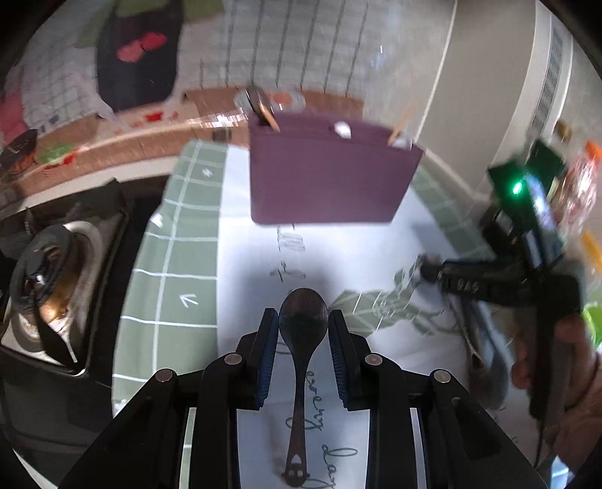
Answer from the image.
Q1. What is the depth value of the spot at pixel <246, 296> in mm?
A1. 191

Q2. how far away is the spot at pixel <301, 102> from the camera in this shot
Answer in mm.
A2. 333

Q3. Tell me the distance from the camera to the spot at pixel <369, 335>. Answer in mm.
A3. 183

